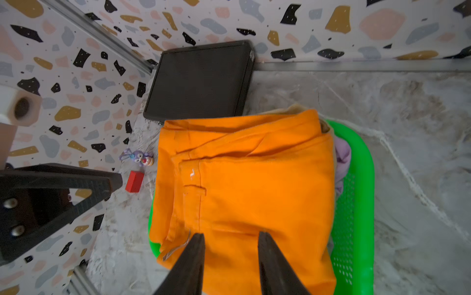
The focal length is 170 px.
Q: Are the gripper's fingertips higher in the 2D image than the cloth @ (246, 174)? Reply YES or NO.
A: NO.
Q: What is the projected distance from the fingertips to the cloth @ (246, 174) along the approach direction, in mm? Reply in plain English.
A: Ignoring sideways offset, the cloth @ (246, 174) is ahead of the fingertips along the gripper's pointing direction by 133 millimetres.
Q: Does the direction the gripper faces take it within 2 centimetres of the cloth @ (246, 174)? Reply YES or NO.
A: NO.
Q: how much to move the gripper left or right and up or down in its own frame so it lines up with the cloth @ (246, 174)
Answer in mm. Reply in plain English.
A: To line the gripper up with the cloth @ (246, 174) in its own frame, it should move 18 millimetres right and 51 millimetres down.
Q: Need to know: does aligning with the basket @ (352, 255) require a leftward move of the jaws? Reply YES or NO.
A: NO.
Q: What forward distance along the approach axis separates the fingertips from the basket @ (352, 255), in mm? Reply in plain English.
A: Ignoring sideways offset, the basket @ (352, 255) is ahead of the fingertips along the gripper's pointing direction by 71 millimetres.
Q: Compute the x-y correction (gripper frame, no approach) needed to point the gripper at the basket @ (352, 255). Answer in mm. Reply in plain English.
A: To line the gripper up with the basket @ (352, 255) in its own frame, it should move 153 millimetres right and 124 millimetres down.
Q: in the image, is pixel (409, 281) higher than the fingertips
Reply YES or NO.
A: NO.
